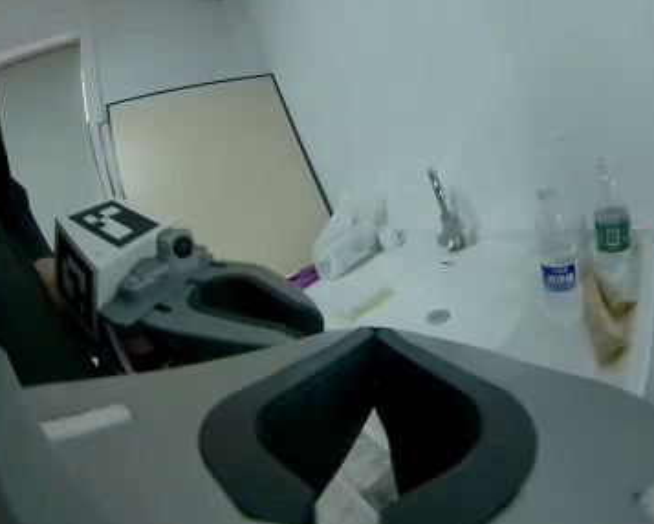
Question: Along the viewing direction, how far away is the surface at (x=317, y=220) (feet)? Answer in JSON.
Answer: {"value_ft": 4.8}

Question: Can you estimate how far the surface at (x=202, y=160) is from the surface at (x=310, y=149) (feet)? Answer in JSON.
Answer: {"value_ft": 1.8}

Question: how far behind the surface at (x=136, y=294), depth-wise, is the surface at (x=506, y=160) (feet)? Answer in JSON.
Answer: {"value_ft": 1.2}

Question: Looking at this photo, is the surface at (x=310, y=149) or the surface at (x=356, y=283) farther from where the picture was taken? Answer in JSON.
Answer: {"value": "surface at (x=310, y=149)"}

Question: distance from camera to the surface at (x=264, y=231) (feet)? Answer in JSON.
Answer: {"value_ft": 4.5}

Question: From where this photo was taken, how far away is the surface at (x=202, y=160) (feet)? Answer in JSON.
Answer: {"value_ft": 4.2}

